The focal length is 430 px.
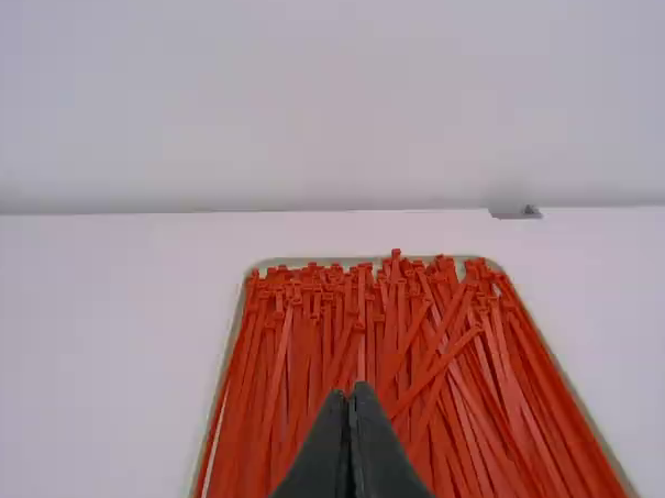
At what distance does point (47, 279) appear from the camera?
44.4 centimetres

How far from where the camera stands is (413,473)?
60mm

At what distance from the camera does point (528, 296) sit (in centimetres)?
41.5

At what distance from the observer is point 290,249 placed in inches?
19.26

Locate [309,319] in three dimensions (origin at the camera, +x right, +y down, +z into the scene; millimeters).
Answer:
(-19, 58, 357)

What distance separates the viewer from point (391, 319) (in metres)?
0.356

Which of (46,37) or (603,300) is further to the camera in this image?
(46,37)

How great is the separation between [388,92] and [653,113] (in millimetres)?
347

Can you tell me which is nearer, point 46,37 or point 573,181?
point 46,37

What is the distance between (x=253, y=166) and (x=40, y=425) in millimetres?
363

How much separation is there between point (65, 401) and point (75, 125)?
1.171 feet

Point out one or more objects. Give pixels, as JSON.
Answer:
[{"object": "ties", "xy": [427, 369]}]

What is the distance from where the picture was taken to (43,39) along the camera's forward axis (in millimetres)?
480

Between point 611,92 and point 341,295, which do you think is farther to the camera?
point 611,92

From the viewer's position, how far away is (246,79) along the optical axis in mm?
510

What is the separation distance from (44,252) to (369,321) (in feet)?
1.253

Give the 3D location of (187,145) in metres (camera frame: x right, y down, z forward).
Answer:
(-0.183, -0.131, 0.548)

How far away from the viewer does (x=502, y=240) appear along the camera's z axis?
50.4 centimetres
